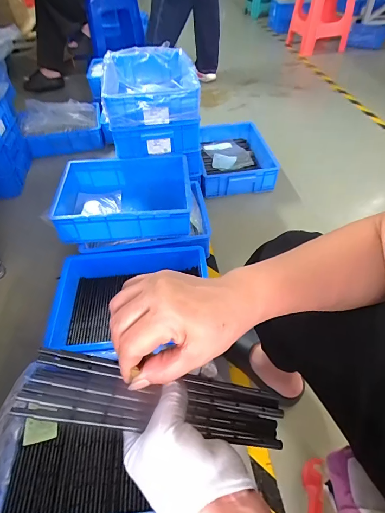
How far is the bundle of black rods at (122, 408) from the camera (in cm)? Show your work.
Opposite edges: (23, 381), (282, 415)
Actual size ≈ 22.8 cm
Size in pixels = √((282 − 23)² + (415 − 381)²) = 261 px
Focal length ≈ 310 px
Depth = focal length × actual size / size in pixels = 310 × 22.8 / 261 = 27.1 cm
